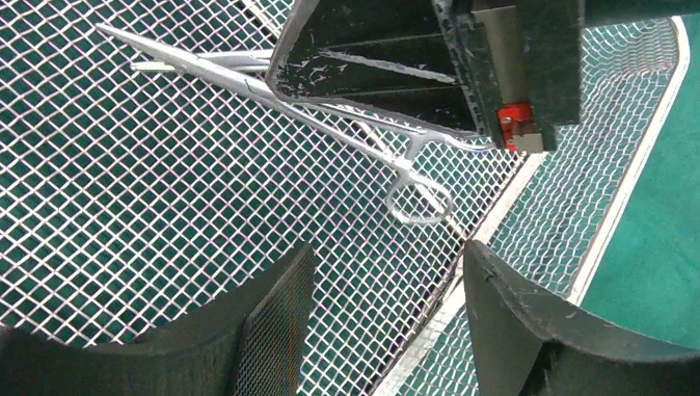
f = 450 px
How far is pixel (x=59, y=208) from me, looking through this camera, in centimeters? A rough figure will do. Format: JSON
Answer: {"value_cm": 16}
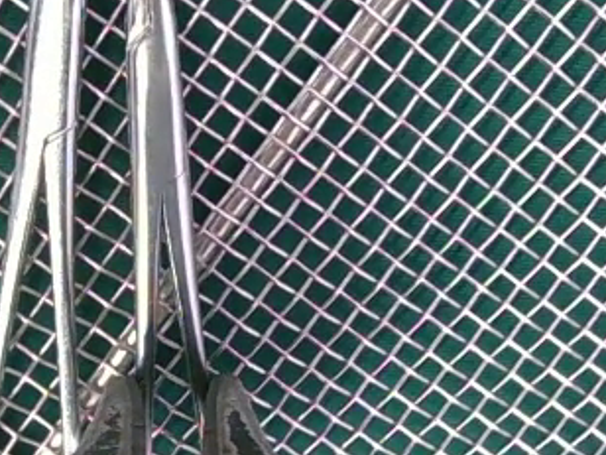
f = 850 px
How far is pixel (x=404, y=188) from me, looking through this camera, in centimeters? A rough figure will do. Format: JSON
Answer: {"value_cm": 15}
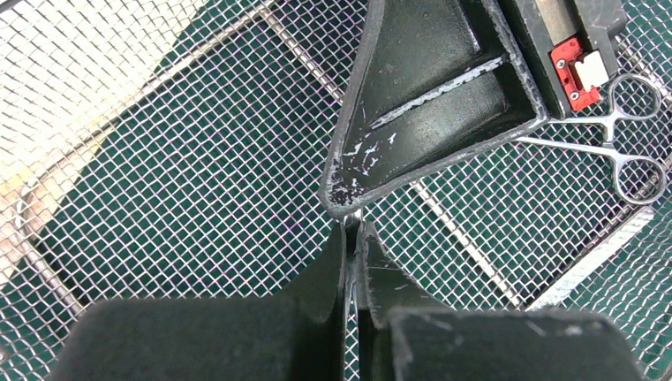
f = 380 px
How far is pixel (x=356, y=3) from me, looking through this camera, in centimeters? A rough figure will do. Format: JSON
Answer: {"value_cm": 20}
